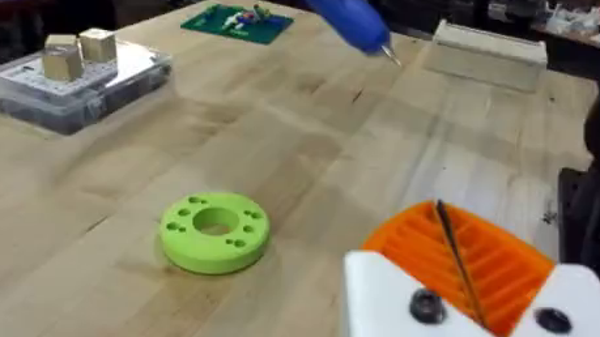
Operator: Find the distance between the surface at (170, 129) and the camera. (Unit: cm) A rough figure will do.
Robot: Depth: 55cm.
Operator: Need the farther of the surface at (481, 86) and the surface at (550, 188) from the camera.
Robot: That's the surface at (481, 86).
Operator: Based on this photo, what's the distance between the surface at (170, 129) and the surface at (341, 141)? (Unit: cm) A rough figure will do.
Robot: I get 20cm.
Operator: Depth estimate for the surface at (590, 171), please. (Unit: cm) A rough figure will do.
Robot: Somewhere near 44cm.
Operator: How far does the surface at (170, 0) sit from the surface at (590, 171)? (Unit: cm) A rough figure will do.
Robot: approx 252cm
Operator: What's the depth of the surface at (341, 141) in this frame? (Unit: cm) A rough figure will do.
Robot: It's roughly 56cm from the lens.
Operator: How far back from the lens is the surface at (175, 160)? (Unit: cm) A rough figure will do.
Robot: 50cm, roughly.
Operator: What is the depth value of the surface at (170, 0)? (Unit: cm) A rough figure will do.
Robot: Looks like 259cm.
